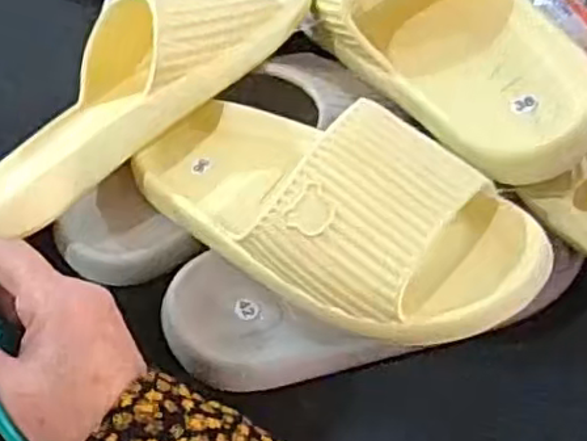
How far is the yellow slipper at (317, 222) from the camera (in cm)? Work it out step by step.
Opposite edges: (198, 108), (512, 320)
Real size across the view ≈ 19.1 cm
Size in pixels = √((512 − 198)² + (320 − 108)²) = 379 px
Focal length ≈ 810 px
Depth = focal length × real size / size in pixels = 810 × 19.1 / 379 = 40.8 cm
